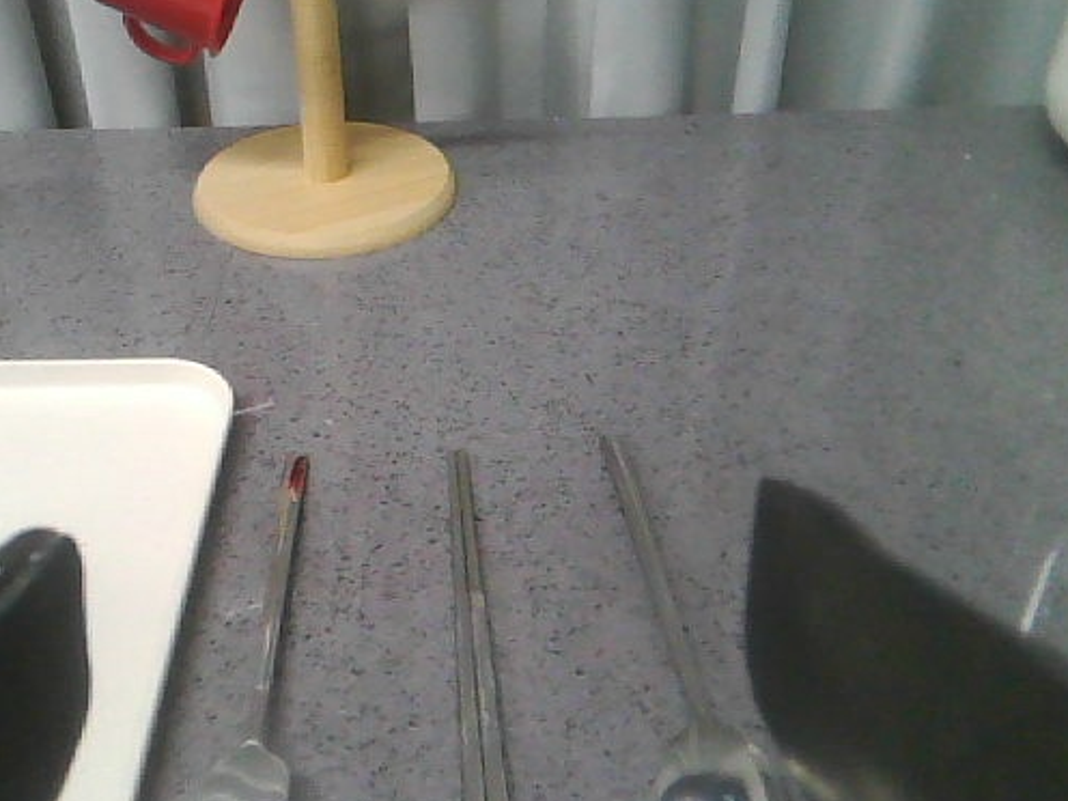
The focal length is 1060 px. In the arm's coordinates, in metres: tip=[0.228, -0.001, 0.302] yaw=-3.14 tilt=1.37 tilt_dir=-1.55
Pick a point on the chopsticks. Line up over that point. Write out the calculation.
Chopsticks: at (468, 634)
Spot straight below the gripper: below the image
Offset right in the image ~ -0.001 m
Offset up in the image ~ 0.154 m
Image right, in the arm's axes = (cos(yaw), sin(yaw)) = (cos(-3.14), sin(-3.14)) = (-1.000, -0.002)
Image up, in the arm's axes = (-sin(yaw), cos(yaw)) = (0.002, -1.000)
Move = offset right * image right + offset up * image up = -0.001 * (-1.000, -0.002) + 0.154 * (0.002, -1.000) = (0.001, -0.154) m
Goal = tip + move = (0.228, -0.001) + (0.001, -0.154) = (0.229, -0.155) m
Distance to move = sqrt(0.001**2 + (-0.154)**2) = 0.154 m
Lined up to begin with (within 0.02 m)? 0.154 >= 0.02, so no
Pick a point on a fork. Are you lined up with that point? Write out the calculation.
Fork: at (248, 787)
Spot straight below the gripper: below the image
Offset right in the image ~ -0.066 m
Offset up in the image ~ 0.103 m
Image right, in the arm's axes = (cos(yaw), sin(yaw)) = (cos(-3.14), sin(-3.14)) = (-1.000, -0.002)
Image up, in the arm's axes = (-sin(yaw), cos(yaw)) = (0.002, -1.000)
Move = offset right * image right + offset up * image up = -0.066 * (-1.000, -0.002) + 0.103 * (0.002, -1.000) = (0.066, -0.103) m
Goal = tip + move = (0.228, -0.001) + (0.066, -0.103) = (0.294, -0.104) m
Distance to move = sqrt(0.066**2 + (-0.103)**2) = 0.122 m
Lined up (within 0.02 m)? 0.122 >= 0.02, so no
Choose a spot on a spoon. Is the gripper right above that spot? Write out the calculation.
Spoon: at (659, 612)
Spot straight below the gripper: below the image
Offset right in the image ~ 0.063 m
Offset up in the image ~ 0.161 m
Image right, in the arm's axes = (cos(yaw), sin(yaw)) = (cos(-3.14), sin(-3.14)) = (-1.000, -0.002)
Image up, in the arm's axes = (-sin(yaw), cos(yaw)) = (0.002, -1.000)
Move = offset right * image right + offset up * image up = 0.063 * (-1.000, -0.002) + 0.161 * (0.002, -1.000) = (-0.063, -0.161) m
Goal = tip + move = (0.228, -0.001) + (-0.063, -0.161) = (0.165, -0.162) m
Distance to move = sqrt((-0.063)**2 + (-0.161)**2) = 0.173 m
Lined up (within 0.02 m)? 0.173 >= 0.02, so no
